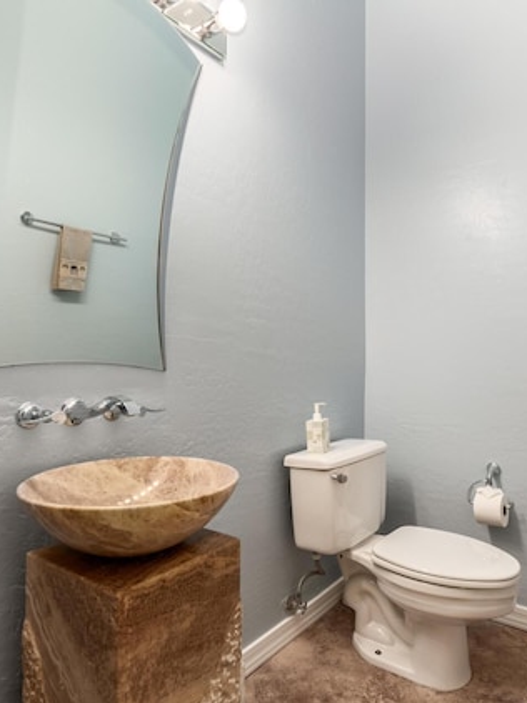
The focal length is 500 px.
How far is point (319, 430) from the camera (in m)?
1.84
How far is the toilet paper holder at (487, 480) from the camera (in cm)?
198.3
